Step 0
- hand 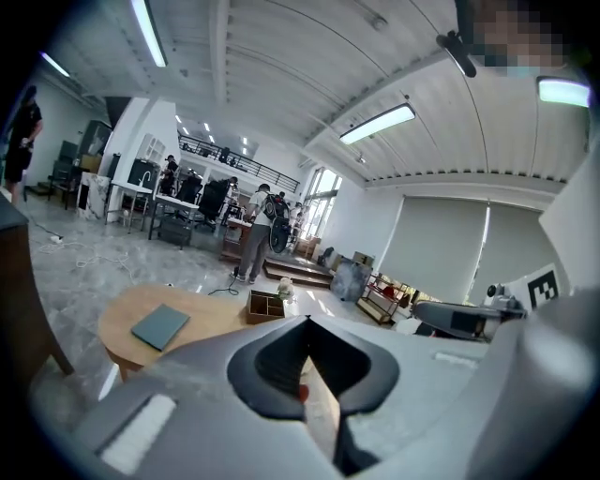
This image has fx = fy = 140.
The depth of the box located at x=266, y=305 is 2 feet.
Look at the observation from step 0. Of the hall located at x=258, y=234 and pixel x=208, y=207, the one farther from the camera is pixel x=208, y=207.
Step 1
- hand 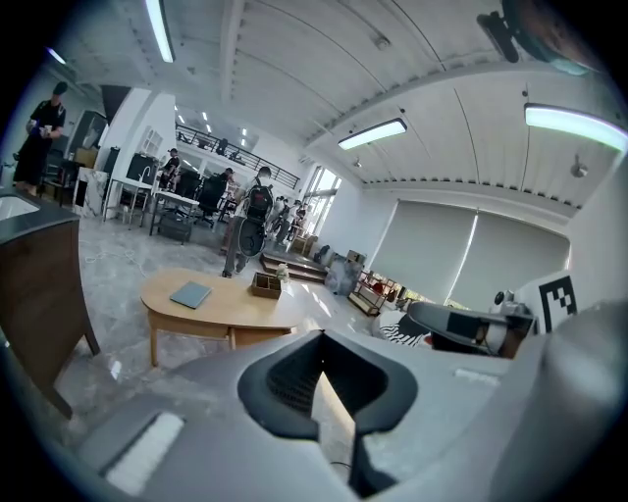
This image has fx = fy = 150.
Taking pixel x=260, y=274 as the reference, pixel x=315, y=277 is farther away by 7 feet.
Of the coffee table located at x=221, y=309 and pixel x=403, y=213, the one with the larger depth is pixel x=403, y=213.
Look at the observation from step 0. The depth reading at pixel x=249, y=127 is 7 feet.
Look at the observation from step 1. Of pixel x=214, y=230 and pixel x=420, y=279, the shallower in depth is pixel x=420, y=279.
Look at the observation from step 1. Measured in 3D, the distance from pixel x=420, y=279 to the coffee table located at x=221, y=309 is 10 feet.
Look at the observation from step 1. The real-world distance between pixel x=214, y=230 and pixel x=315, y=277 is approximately 8 feet.
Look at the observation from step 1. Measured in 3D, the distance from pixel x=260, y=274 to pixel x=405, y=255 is 9 feet.
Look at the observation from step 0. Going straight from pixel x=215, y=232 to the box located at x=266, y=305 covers 9 feet.
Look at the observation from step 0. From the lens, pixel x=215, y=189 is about 10 feet away.
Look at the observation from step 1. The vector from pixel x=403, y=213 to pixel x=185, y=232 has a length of 14 feet.
